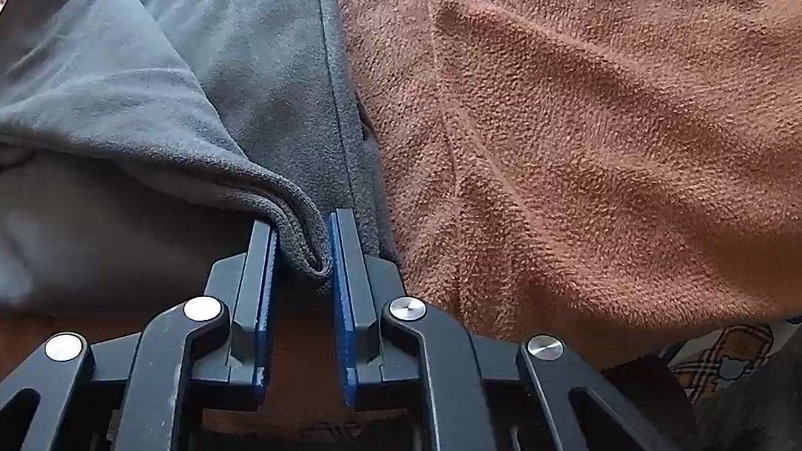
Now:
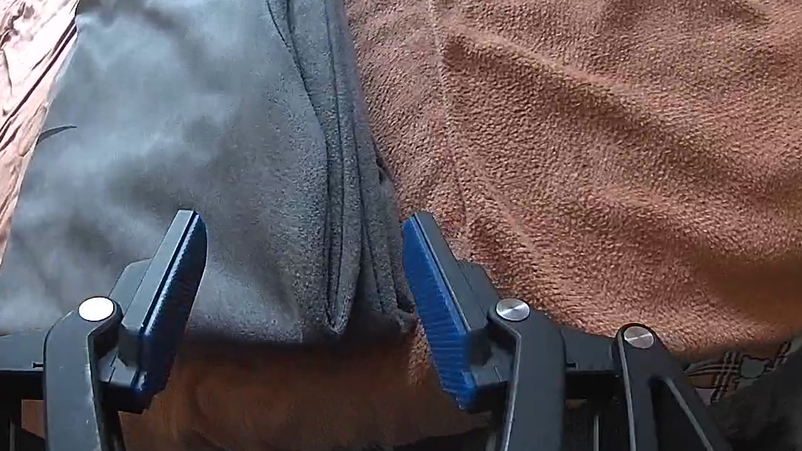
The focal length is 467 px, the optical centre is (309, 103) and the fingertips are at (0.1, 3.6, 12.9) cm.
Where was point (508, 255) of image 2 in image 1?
[500, 214]
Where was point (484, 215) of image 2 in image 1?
[475, 172]
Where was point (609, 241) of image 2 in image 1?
[602, 205]
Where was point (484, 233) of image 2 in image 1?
[474, 191]
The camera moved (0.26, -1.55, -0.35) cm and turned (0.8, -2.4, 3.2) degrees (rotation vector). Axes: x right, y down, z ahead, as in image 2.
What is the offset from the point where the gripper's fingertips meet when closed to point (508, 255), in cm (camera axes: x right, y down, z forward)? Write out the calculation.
In image 1: (500, 214)
Lens distortion: too large to triangulate
Depth ≈ 12.8 cm
Right of the camera ≈ 6.1 cm
Down from the camera ≈ 4.6 cm
Offset = (right, down, depth) - fingertips = (6.1, 4.6, 12.8) - (0.1, 3.6, 12.9) = (6.0, 1.0, -0.1) cm
Between the fingers? no
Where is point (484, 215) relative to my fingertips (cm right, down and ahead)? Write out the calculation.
In image 1: (475, 172)
Lens distortion: too large to triangulate
Depth ≈ 14.0 cm
Right of the camera ≈ 5.6 cm
Down from the camera ≈ 3.6 cm
Offset = (right, down, depth) - fingertips = (5.6, 3.6, 14.0) - (0.1, 3.6, 12.9) = (5.5, 0.0, 1.1) cm
Between the fingers? no
